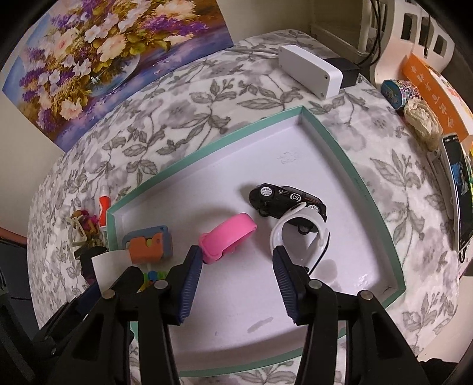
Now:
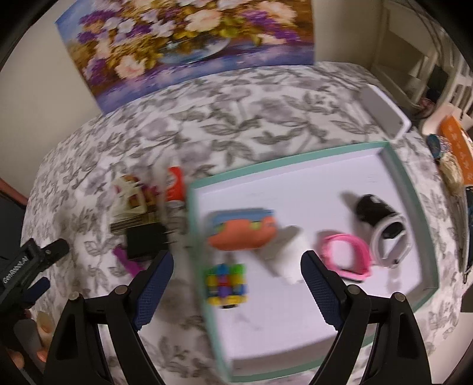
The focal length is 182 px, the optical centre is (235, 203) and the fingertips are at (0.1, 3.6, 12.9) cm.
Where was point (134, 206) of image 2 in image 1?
[82, 236]
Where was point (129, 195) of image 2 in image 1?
[78, 228]
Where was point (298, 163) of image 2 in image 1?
[187, 166]
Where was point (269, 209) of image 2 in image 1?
[161, 224]
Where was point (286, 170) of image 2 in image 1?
[179, 177]
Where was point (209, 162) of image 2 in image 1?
[127, 185]
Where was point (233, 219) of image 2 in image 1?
[134, 238]
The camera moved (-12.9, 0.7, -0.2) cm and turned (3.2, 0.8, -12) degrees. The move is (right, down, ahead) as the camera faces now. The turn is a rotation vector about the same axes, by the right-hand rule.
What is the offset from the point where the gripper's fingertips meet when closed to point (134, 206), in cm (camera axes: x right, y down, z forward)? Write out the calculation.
Same point in image 1: (82, 236)
Lens distortion: too large to triangulate
Depth by eye ≈ 20.2 cm
Right of the camera ≈ -12.6 cm
Down from the camera ≈ 0.4 cm
From the fingertips = (right, down, depth) − fingertips = (-12.6, 0.4, 20.2) − (0.1, 3.6, 12.9) = (-12.7, -3.2, 7.3) cm
If I closed now, would that point be between the fingertips? no
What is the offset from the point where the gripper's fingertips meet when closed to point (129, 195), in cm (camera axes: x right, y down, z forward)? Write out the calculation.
Same point in image 1: (78, 228)
Lens distortion: too large to triangulate
Depth by eye ≈ 18.9 cm
Right of the camera ≈ -12.5 cm
Down from the camera ≈ -0.9 cm
From the fingertips = (right, down, depth) − fingertips = (-12.5, -0.9, 18.9) − (0.1, 3.6, 12.9) = (-12.6, -4.5, 6.0) cm
If I closed now, would that point be between the fingertips? no
